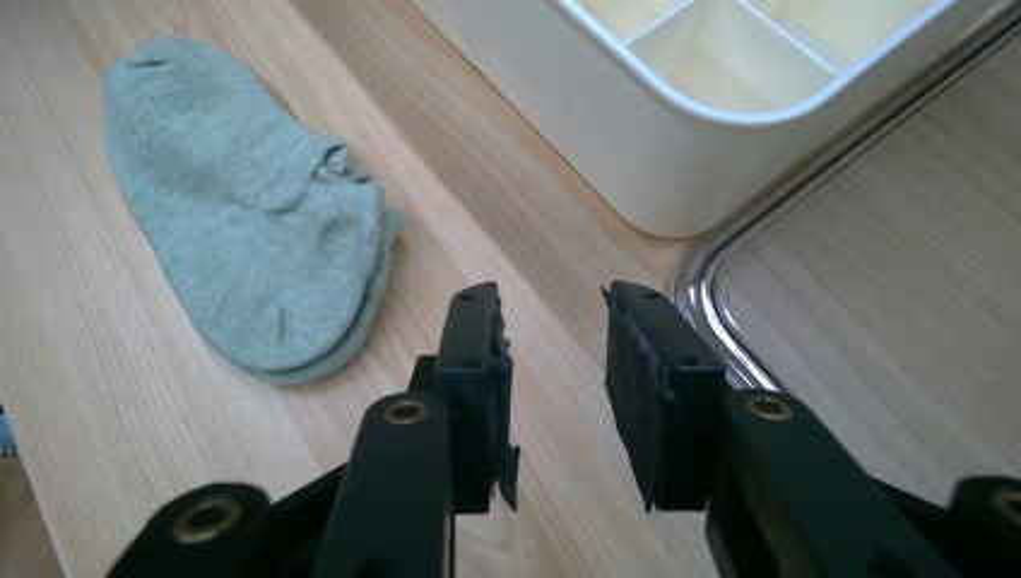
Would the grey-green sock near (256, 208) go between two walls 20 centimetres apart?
Yes
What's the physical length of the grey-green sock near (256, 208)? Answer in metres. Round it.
It measures roughly 0.14 metres.
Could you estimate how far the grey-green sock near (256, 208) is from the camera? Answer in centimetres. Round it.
The camera is 20 centimetres from the grey-green sock near (256, 208).
